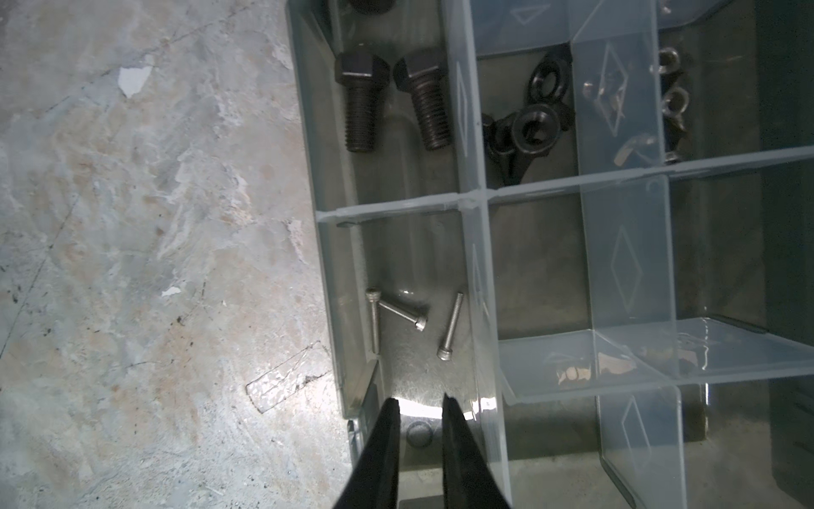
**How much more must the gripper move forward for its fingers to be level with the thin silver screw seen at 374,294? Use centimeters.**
7.0

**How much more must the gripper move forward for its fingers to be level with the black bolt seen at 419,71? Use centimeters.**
9.3

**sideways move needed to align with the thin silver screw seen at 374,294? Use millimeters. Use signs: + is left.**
21

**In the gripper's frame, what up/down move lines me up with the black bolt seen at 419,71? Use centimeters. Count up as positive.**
9.8

